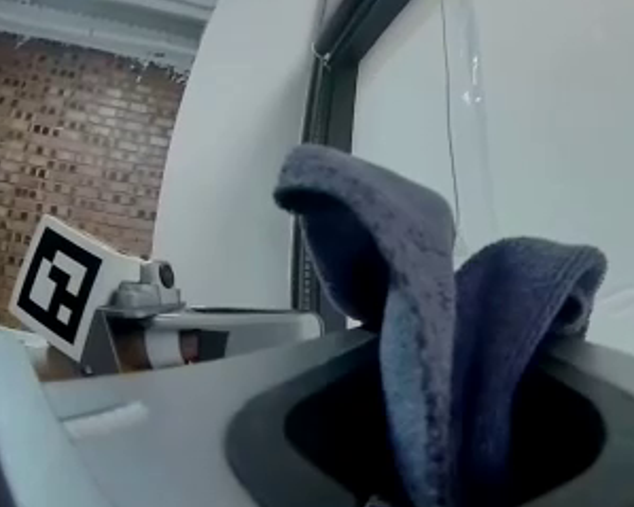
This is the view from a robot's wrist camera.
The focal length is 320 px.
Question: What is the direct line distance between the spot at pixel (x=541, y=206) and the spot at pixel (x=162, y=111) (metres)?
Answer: That's roughly 2.270 metres.

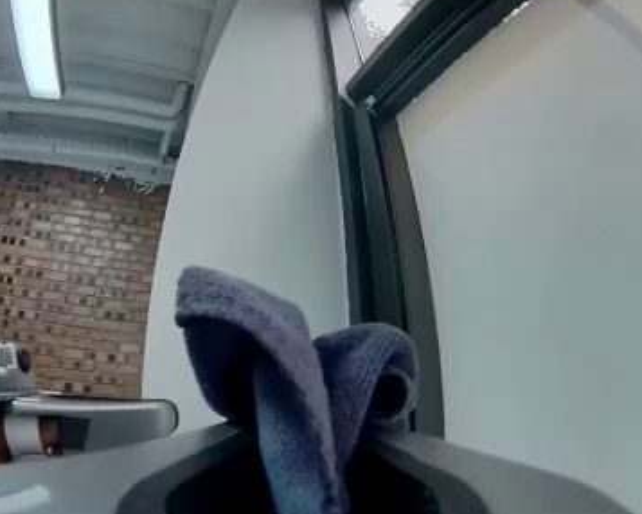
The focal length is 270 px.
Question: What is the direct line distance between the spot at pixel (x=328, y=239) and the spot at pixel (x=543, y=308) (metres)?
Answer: That's roughly 0.324 metres.

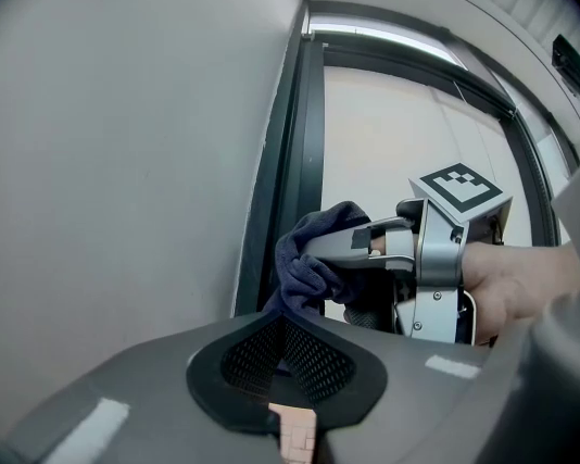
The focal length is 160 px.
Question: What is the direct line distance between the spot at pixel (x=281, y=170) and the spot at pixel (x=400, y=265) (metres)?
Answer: That's roughly 0.195 metres.

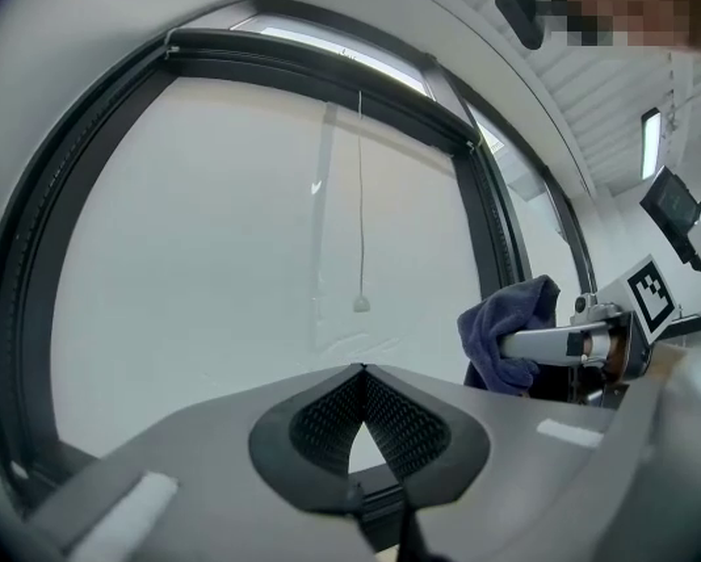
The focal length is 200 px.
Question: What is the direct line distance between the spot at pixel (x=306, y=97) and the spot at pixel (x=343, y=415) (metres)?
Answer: That's roughly 0.571 metres.

